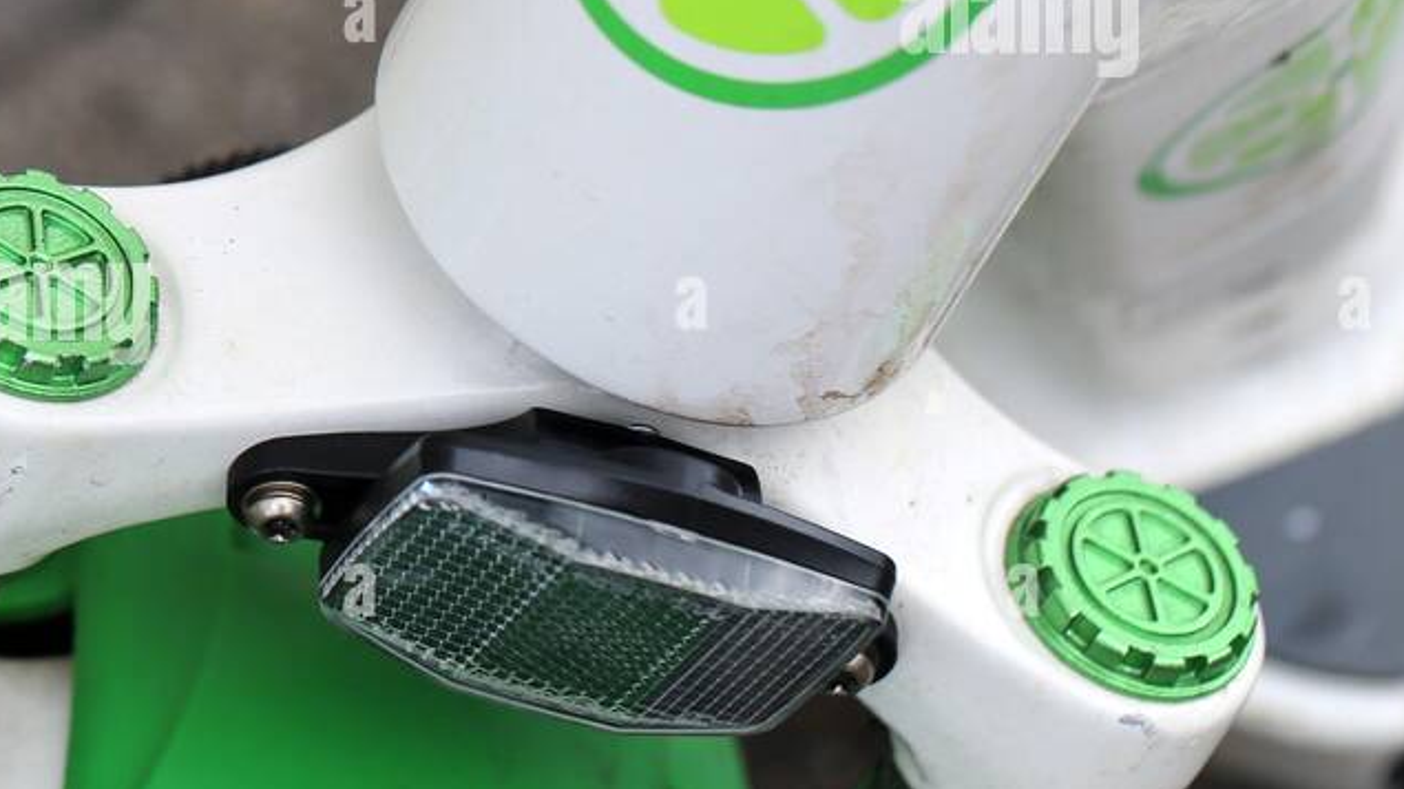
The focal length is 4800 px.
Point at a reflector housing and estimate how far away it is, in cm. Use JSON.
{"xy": [584, 573], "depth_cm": 64.8}
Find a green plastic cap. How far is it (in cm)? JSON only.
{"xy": [29, 286], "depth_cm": 65.7}
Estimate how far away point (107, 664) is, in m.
0.759
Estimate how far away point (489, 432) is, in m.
0.653
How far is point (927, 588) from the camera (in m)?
0.673
